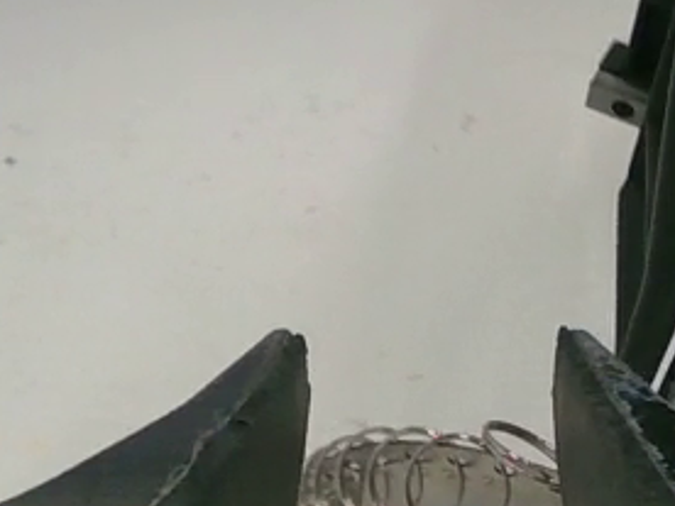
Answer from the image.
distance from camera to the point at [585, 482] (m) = 0.12
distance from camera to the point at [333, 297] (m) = 0.44
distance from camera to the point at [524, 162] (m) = 0.48
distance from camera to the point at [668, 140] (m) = 0.17
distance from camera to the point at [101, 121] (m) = 0.60
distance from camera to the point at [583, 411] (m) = 0.12
